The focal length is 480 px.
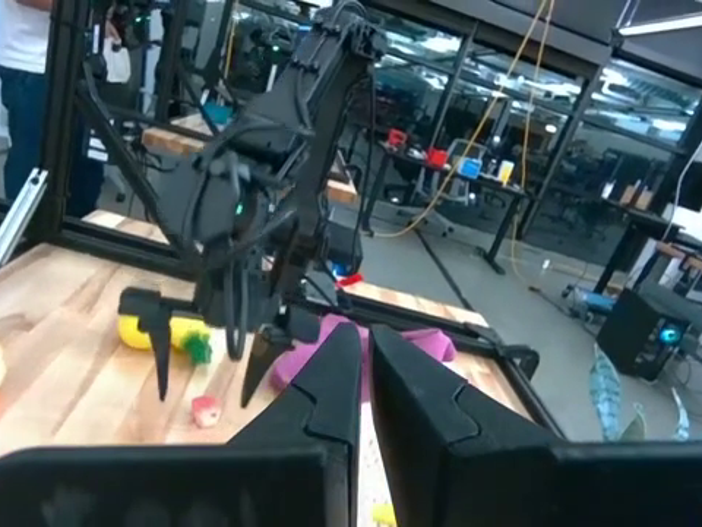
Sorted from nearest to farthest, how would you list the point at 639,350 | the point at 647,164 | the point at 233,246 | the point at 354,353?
the point at 354,353 → the point at 233,246 → the point at 639,350 → the point at 647,164

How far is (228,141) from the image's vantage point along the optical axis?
374 millimetres

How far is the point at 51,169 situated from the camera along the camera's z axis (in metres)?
0.65

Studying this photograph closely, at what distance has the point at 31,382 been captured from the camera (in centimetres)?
44.7

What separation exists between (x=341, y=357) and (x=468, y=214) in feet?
15.74

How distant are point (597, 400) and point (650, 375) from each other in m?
3.44

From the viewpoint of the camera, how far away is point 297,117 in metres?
0.43

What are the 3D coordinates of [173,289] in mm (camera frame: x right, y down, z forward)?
(-267, 38, 697)

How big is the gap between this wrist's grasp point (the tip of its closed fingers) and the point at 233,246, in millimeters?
276

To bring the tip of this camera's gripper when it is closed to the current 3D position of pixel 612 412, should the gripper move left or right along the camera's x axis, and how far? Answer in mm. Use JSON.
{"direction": "right", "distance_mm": 202}

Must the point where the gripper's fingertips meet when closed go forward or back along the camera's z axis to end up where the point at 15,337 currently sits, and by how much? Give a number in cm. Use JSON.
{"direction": "forward", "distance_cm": 38.4}

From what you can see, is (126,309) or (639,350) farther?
(639,350)

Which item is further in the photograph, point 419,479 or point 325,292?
point 325,292

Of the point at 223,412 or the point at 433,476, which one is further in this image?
the point at 223,412

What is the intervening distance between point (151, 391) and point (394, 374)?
48.6cm

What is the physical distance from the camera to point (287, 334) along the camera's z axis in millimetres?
451

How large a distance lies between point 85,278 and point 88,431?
0.28m

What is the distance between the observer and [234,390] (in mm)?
543

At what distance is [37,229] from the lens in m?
0.67

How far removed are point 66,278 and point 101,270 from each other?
5.4 cm

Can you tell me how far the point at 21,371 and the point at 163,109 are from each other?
1.55m

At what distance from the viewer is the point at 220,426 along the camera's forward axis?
48.7cm

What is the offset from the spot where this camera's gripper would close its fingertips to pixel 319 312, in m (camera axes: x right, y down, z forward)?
(-0.057, 0.062, 0.659)

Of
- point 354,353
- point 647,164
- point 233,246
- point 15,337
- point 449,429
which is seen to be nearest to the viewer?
point 449,429

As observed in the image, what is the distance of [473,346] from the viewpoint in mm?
833

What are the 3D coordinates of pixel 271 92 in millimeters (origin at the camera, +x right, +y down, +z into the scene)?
(-74, -158, 434)

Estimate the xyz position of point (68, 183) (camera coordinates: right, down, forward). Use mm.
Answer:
(-412, -116, 664)
